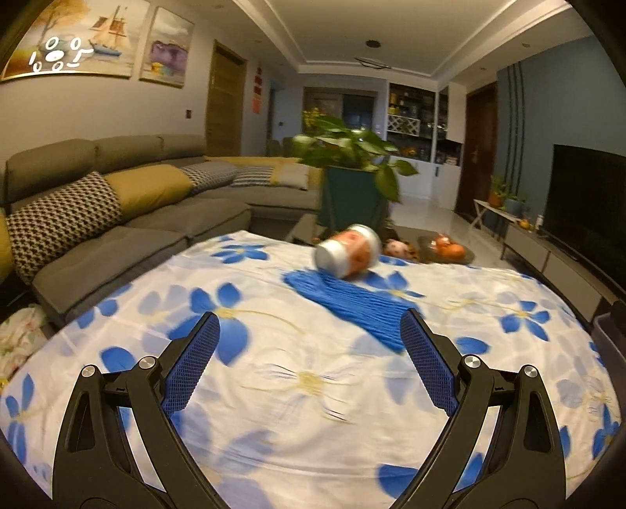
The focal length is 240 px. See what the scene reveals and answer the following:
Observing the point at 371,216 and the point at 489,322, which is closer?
the point at 489,322

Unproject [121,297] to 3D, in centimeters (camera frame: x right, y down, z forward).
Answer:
(-23.2, 5.8, 21.9)

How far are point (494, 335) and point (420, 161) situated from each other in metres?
4.85

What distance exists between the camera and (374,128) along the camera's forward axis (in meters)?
4.35

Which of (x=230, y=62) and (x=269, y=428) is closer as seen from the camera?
(x=269, y=428)

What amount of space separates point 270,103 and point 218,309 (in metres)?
5.12

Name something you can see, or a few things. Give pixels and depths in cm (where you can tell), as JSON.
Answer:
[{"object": "cylindrical cup", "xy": [348, 250], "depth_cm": 32.0}, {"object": "houndstooth cushion", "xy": [58, 223]}, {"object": "dark teal square pot", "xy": [352, 195], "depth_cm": 51.5}, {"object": "grey fabric sofa", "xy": [129, 219], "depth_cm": 102.9}, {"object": "tabletop", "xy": [305, 391], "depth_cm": 16.2}]

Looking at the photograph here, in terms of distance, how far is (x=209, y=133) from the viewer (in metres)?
2.44

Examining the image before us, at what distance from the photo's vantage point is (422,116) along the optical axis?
3.95 metres

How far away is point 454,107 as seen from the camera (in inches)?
126.38

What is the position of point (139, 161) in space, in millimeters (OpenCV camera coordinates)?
(-1209, -625, 1283)

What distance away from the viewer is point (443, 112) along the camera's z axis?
3602 millimetres

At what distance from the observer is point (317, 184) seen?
1.96 meters

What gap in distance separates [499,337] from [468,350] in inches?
2.26

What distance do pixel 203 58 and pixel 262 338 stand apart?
114.26 inches

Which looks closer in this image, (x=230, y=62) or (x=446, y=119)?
(x=230, y=62)

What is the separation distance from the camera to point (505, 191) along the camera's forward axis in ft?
6.84

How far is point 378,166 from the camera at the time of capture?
469 millimetres
